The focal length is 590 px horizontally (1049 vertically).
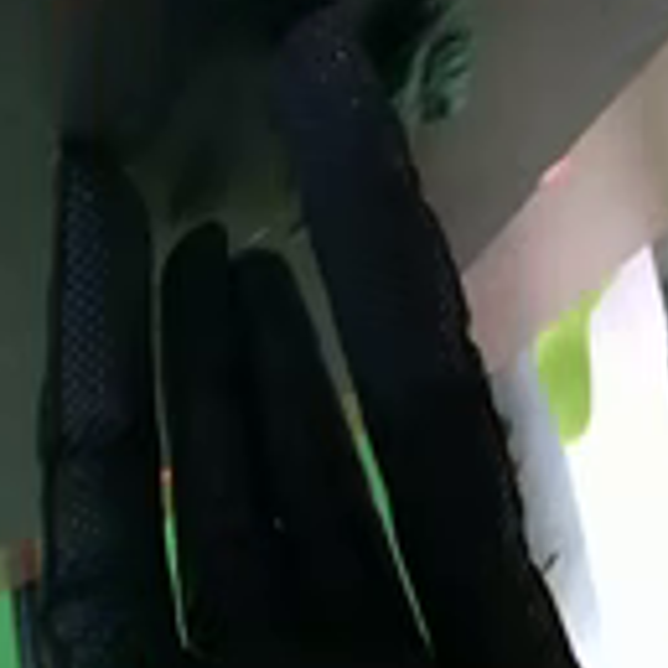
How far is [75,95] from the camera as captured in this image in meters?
0.118

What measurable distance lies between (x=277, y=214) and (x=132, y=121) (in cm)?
6.0

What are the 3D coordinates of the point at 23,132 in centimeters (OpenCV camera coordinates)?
(-6.0, -2.2, 11.6)

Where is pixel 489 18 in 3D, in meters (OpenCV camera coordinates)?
(0.043, -0.049, 0.158)

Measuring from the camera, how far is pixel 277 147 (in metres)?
0.159

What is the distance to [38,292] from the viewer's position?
0.166 m

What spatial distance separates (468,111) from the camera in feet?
0.629

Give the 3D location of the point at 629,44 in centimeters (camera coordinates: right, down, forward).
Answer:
(10.6, -5.8, 20.4)

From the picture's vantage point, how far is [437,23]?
143 millimetres

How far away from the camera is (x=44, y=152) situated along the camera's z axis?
0.406ft

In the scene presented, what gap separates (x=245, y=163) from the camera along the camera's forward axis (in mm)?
158

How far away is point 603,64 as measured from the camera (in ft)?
0.682

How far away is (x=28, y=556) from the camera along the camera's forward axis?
0.381m

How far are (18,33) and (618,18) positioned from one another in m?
0.174
